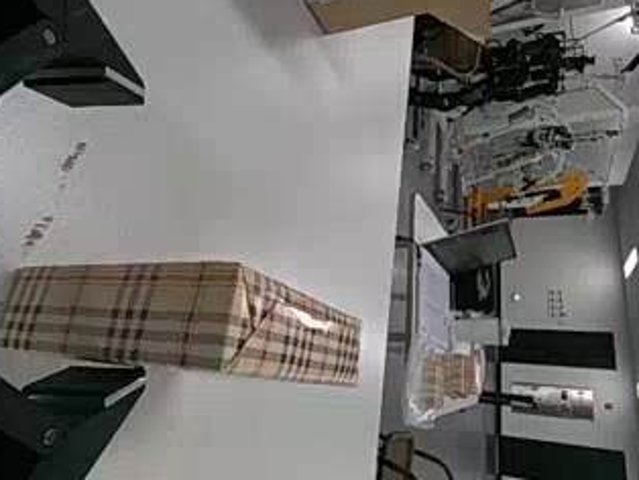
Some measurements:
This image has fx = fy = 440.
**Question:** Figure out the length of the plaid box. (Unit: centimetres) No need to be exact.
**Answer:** 14 cm

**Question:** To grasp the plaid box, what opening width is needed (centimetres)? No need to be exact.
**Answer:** 3 cm

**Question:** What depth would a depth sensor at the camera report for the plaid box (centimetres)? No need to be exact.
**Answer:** 14 cm

